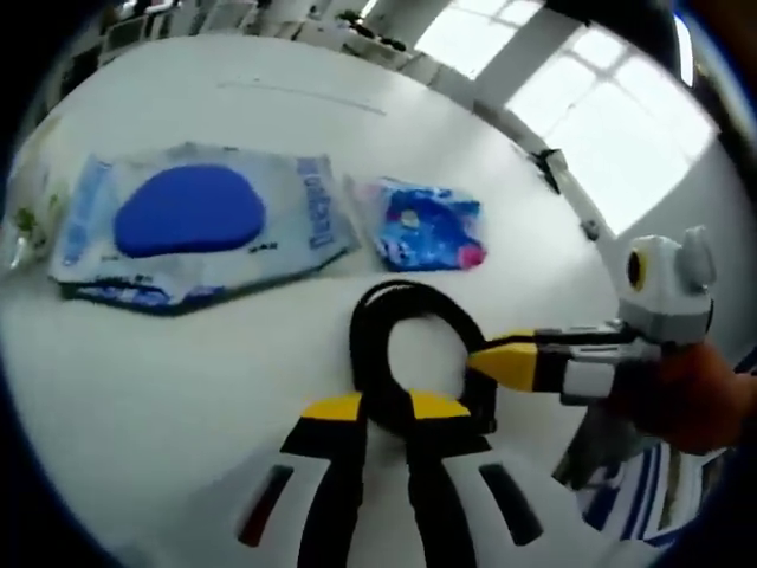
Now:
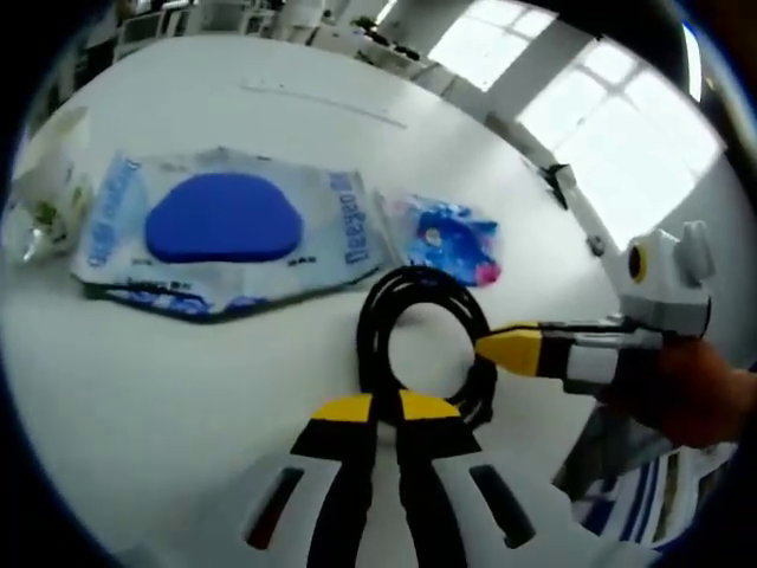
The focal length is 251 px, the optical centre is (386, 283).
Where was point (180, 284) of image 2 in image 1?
[143, 277]
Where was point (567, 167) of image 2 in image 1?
[558, 152]
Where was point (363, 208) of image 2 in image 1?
[330, 192]
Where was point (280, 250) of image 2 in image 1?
[242, 238]
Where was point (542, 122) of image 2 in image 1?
[531, 108]
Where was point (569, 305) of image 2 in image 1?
[563, 289]
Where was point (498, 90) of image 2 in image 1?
[486, 78]
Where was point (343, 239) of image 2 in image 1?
[307, 224]
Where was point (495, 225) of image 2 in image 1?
[477, 204]
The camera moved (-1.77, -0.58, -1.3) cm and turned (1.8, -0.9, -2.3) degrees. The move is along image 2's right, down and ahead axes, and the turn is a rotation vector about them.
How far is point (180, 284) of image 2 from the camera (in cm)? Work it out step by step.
Match in image 1: (143, 277)
Lens distortion: too large to triangulate
Estimated depth ~ 10.4 cm
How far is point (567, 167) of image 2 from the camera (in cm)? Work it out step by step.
Match in image 1: (558, 152)
Lens distortion: too large to triangulate
Estimated depth ~ 116.1 cm
